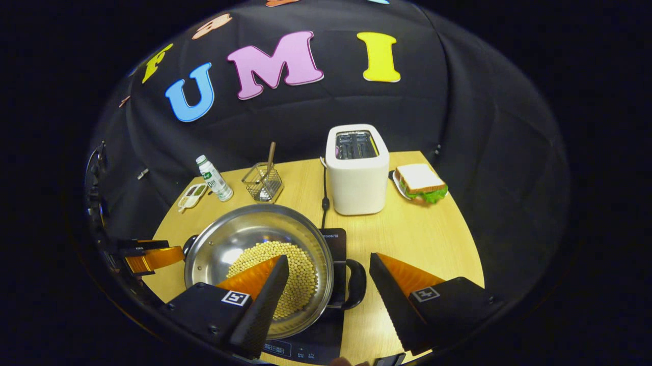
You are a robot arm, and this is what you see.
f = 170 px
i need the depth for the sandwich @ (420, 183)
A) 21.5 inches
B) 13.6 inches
B
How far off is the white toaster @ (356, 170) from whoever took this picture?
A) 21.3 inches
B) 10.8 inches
B
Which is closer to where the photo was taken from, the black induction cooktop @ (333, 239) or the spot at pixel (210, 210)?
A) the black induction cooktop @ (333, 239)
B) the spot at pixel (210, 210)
A
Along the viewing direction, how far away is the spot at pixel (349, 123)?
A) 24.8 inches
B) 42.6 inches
A
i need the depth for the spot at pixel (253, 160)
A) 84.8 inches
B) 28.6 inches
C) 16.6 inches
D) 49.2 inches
B
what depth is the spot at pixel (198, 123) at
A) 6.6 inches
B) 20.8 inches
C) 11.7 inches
B
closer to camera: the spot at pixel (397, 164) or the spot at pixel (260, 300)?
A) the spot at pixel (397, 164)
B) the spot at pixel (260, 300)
B
